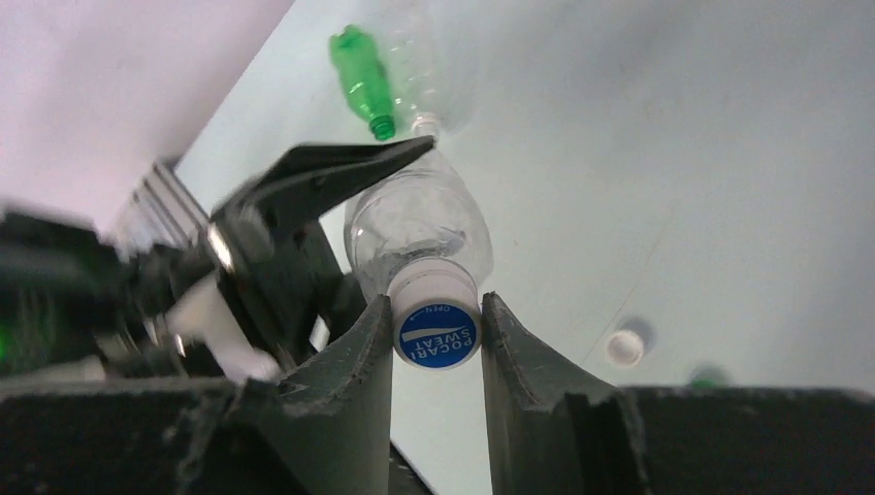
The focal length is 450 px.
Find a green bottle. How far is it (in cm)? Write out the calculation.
Position in the image: (356, 62)
Opposite edges: (344, 90), (386, 76)
Apparent size = √((386 − 344)² + (90 − 76)²) = 44 px
Actual size ≈ 5.6 cm
Depth = focal length × actual size ÷ apparent size = 450 × 5.6 ÷ 44 = 57.3 cm
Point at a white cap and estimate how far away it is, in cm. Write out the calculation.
Position in the image: (432, 288)
Opposite edges: (427, 258), (442, 368)
Apparent size = √((442 − 427)² + (368 − 258)²) = 111 px
Actual size ≈ 3.5 cm
Depth = focal length × actual size ÷ apparent size = 450 × 3.5 ÷ 111 = 14.2 cm
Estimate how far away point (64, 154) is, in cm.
66.0
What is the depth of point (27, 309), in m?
0.162
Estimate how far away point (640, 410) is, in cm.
3.3
